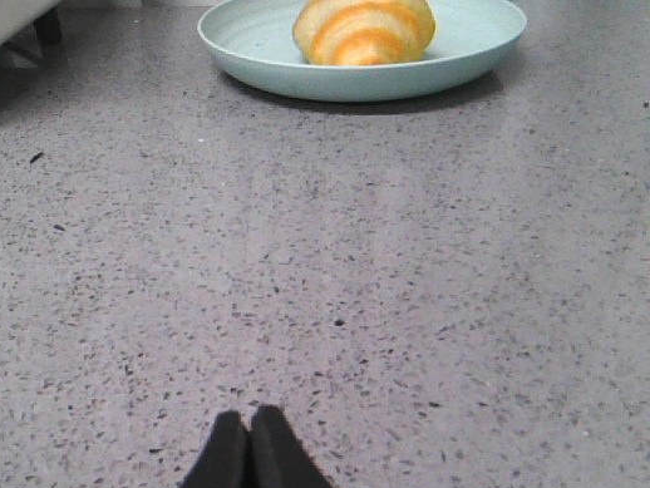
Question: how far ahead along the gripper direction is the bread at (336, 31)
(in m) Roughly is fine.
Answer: 0.28 metres from the fingertips.

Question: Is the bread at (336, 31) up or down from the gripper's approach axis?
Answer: In gripper coordinates, the vertical direction toward the bread at (336, 31) is up.

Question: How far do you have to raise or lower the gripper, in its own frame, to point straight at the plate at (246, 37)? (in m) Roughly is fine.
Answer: The gripper's vertical error to the plate at (246, 37), expressed in its own frame, is 0.08 metres up.

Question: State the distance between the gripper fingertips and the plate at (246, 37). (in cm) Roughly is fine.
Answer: The fingertips are 39 centimetres from the plate at (246, 37).

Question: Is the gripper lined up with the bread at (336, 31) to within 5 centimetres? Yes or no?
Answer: No.

